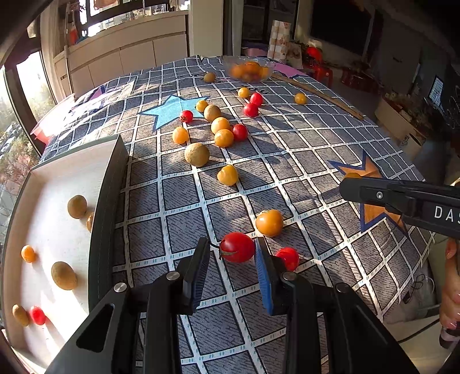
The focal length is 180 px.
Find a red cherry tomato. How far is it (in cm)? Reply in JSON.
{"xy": [237, 247], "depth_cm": 11.0}
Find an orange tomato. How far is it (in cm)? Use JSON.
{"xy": [269, 222], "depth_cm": 13.6}
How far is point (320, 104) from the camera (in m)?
0.314
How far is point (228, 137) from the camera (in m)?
0.200
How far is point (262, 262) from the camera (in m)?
0.094
